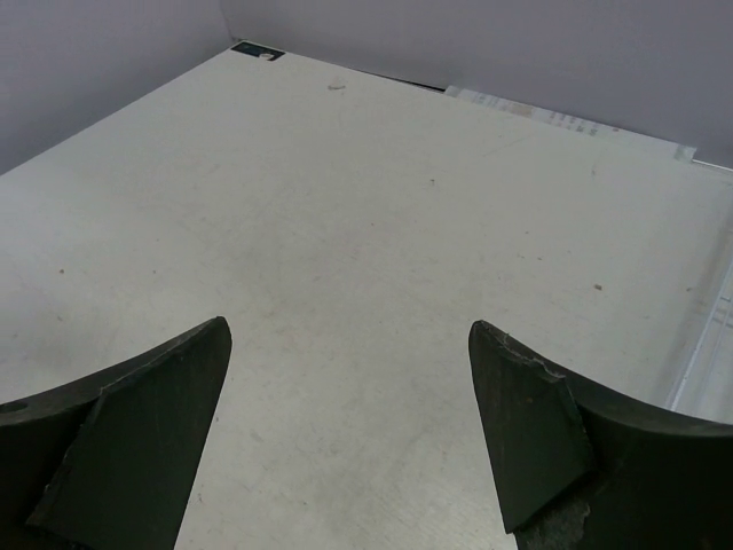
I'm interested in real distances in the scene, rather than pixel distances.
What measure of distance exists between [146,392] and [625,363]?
0.353 meters

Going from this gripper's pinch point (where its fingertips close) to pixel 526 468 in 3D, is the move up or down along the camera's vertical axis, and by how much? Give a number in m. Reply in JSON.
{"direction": "down", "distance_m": 0.024}

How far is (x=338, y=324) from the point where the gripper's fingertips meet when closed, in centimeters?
24.6

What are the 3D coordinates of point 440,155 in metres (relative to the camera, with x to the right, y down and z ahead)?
(0.087, -0.150, 0.534)

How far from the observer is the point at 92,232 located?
1.667ft

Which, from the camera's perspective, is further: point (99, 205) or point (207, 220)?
point (99, 205)

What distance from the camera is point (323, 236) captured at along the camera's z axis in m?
0.465

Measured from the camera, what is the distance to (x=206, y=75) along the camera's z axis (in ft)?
2.413

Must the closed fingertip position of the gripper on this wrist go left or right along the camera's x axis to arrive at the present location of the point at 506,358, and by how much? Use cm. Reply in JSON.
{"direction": "right", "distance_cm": 4.1}

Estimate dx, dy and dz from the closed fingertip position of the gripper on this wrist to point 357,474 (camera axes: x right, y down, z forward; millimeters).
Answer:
(0, 118, 162)

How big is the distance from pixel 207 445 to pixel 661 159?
0.536 metres

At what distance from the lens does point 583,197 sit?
18.28 inches

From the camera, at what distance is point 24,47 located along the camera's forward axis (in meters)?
0.608

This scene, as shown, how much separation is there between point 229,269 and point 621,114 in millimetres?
496

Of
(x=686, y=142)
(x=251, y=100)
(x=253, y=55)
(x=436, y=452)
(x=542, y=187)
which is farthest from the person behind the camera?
(x=253, y=55)

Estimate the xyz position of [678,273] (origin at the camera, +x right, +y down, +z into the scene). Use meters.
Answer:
(0.276, -0.007, 0.393)

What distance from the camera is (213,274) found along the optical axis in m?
0.447

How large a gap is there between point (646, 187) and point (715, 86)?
5.09 inches

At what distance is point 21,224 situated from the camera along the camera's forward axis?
1.747 feet

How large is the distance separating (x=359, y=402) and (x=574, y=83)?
1.558ft

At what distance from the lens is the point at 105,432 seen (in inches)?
3.18

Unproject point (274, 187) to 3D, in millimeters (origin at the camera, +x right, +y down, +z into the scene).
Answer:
(-109, -111, 527)

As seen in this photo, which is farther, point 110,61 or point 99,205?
point 110,61

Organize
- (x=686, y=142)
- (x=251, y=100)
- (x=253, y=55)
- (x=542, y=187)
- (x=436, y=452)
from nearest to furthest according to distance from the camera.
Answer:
(x=436, y=452) → (x=542, y=187) → (x=686, y=142) → (x=251, y=100) → (x=253, y=55)

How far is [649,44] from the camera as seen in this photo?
474mm

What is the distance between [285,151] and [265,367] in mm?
309

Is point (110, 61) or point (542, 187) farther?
point (110, 61)
